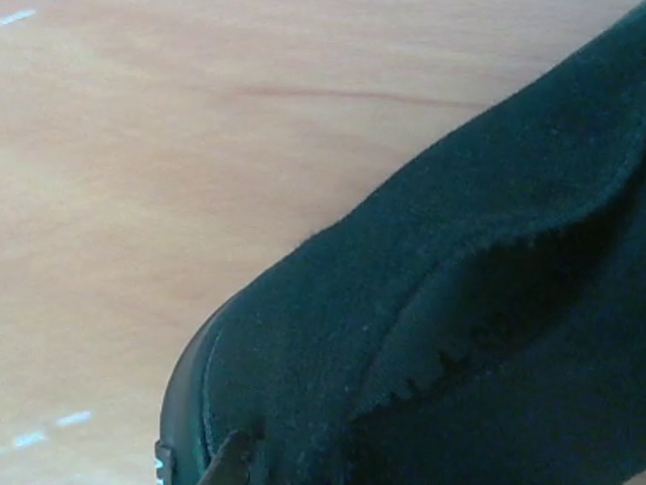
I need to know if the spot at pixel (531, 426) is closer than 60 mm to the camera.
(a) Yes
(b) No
b
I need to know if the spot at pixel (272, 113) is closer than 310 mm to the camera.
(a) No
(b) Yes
b
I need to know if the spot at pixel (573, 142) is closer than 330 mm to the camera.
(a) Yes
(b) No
a
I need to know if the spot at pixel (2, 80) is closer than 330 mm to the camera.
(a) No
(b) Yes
b
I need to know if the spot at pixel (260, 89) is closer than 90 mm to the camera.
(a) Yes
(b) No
b
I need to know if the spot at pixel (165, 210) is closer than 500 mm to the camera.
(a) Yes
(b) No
a
